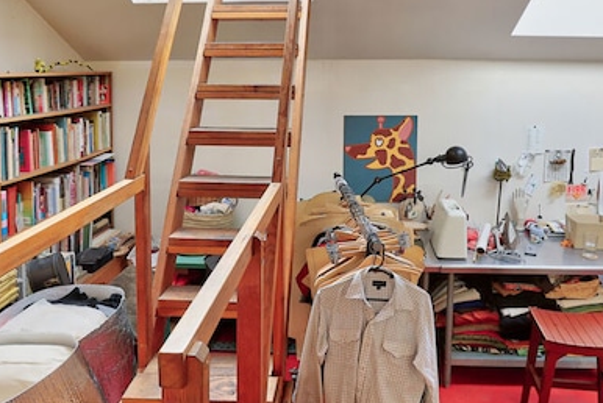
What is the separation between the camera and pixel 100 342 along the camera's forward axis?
2.23 m

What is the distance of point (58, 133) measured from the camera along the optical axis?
12.2 ft

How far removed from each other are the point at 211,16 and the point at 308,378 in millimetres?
1883

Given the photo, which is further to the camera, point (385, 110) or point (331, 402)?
point (385, 110)

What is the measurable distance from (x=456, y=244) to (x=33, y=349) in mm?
2247

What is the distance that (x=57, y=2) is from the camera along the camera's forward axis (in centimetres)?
357

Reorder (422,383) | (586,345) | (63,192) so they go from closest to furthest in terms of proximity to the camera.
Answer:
(422,383), (586,345), (63,192)

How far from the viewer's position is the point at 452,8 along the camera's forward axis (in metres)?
3.31

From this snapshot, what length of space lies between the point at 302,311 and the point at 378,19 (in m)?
1.90

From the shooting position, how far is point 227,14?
2951mm

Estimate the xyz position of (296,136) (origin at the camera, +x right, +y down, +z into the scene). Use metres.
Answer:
(-0.02, -0.30, 2.58)

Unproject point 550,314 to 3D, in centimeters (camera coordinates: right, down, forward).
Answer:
(136, 61, 303)

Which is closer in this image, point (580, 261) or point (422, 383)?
point (422, 383)

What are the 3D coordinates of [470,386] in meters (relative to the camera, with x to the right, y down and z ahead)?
(1.02, 1.10, 3.41)

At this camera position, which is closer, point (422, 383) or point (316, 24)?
point (422, 383)

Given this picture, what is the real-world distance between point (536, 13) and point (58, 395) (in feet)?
11.1

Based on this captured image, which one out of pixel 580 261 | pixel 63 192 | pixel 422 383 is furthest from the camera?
pixel 63 192

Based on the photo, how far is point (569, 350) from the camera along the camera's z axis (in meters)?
2.71

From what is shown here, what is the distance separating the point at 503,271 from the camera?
3.21 m

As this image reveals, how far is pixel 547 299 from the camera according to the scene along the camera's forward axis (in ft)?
11.1

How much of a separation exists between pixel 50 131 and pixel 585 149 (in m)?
3.68

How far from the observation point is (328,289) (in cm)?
211

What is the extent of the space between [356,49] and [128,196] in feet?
7.88
